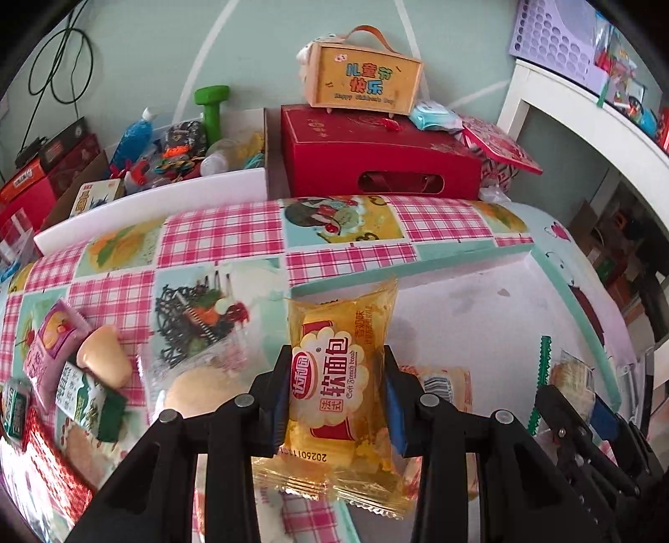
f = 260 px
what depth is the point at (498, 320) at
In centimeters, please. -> Roughly 20.7 cm.
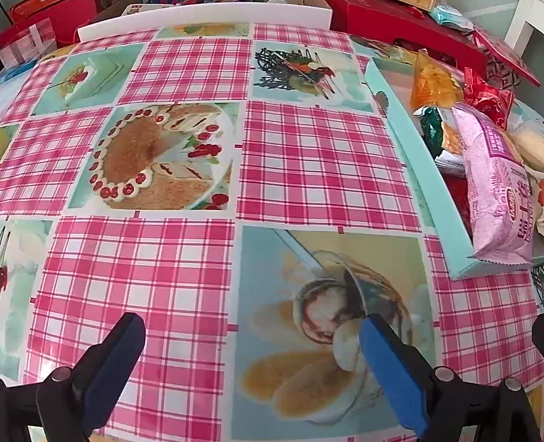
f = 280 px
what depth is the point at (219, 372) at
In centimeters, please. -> Roughly 11.9 cm.
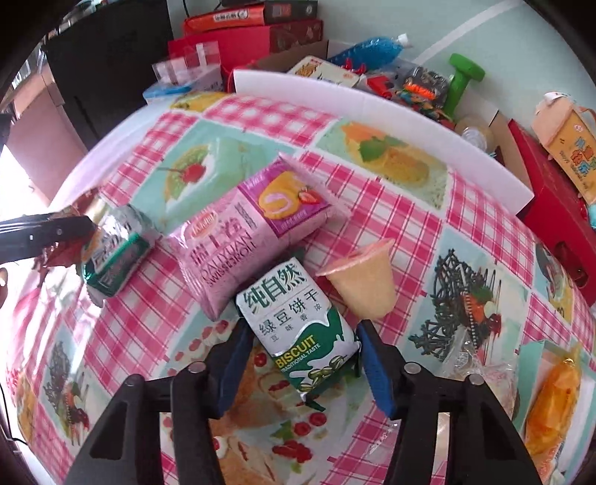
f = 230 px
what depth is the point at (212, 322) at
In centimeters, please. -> Roughly 13.2 cm.
